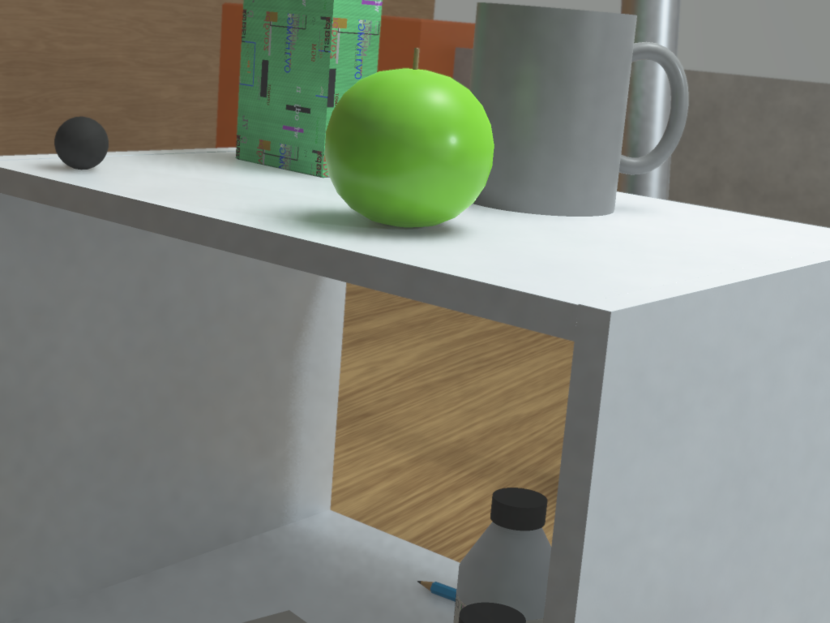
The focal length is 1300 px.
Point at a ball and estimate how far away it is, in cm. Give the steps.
Location: (81, 143)
Edge pixels: (54, 143), (108, 143)
Span in pixels = 108 − 54 = 54 px
Real span ≈ 2.9 cm
Distance = focal length × real span ÷ span in pixels = 1300 × 2.9 ÷ 54 = 69.8 cm
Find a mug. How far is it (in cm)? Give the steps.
Location: (563, 106)
Edge pixels: (568, 216), (586, 10)
Span in pixels = √((586 − 568)² + (216 − 10)²) = 207 px
Real span ≈ 11.0 cm
Distance = focal length × real span ÷ span in pixels = 1300 × 11.0 ÷ 207 = 69.1 cm
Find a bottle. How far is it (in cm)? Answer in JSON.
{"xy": [509, 556], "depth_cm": 69.3}
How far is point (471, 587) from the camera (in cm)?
69.8
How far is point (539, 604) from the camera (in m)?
0.692
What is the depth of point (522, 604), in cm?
68.9
